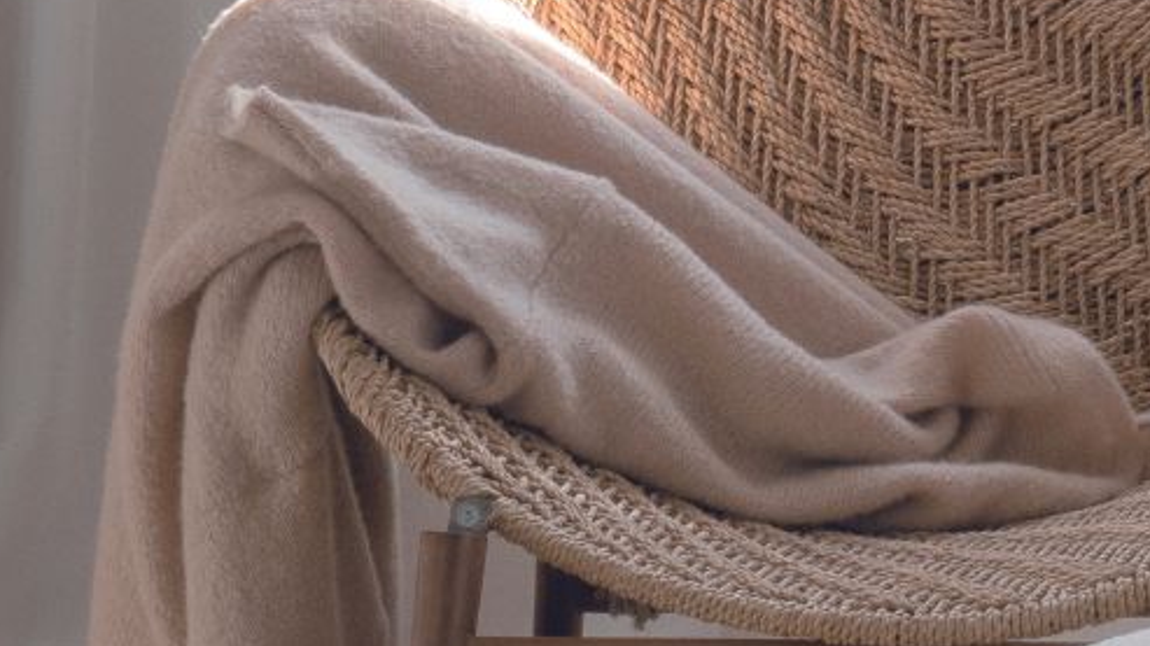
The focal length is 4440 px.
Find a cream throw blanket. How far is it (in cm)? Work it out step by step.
Position in the image: (502, 320)
Edges: (101, 563), (1062, 329)
Size in pixels = sqrt((1062 - 101)^2 + (563 - 329)^2) = 989 px
Physical size ≈ 53.1 cm
Depth = focal length * physical size / size in pixels = 4440 * 53.1 / 989 = 238.4 cm
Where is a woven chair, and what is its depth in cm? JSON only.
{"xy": [980, 141], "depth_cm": 275.8}
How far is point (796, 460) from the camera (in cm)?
246.8
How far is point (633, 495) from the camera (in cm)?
234.3
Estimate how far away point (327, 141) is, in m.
2.246
